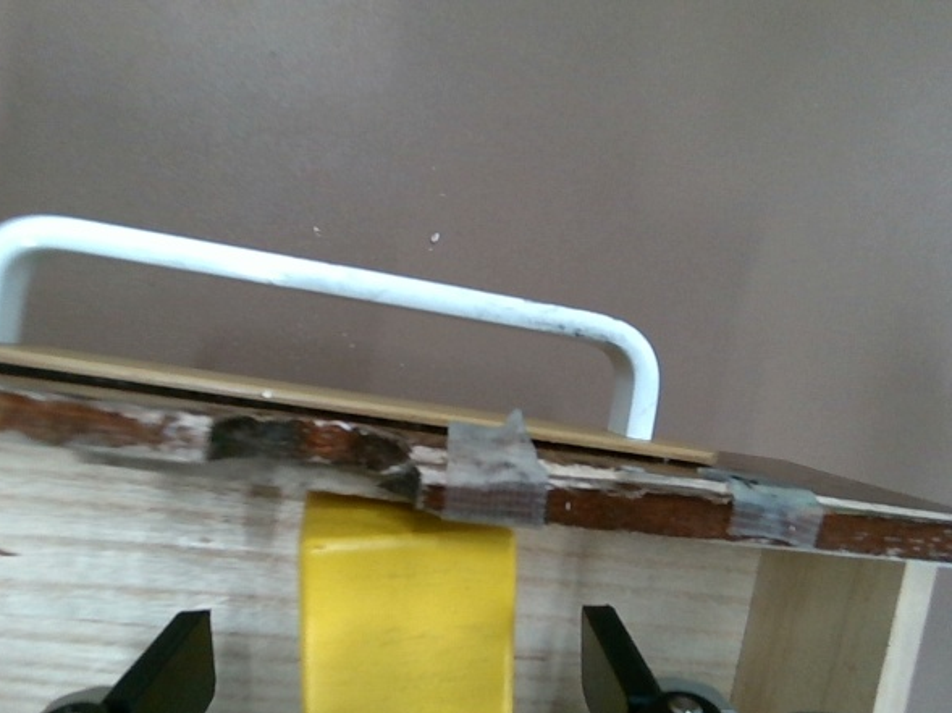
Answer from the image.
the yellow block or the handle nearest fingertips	The yellow block.
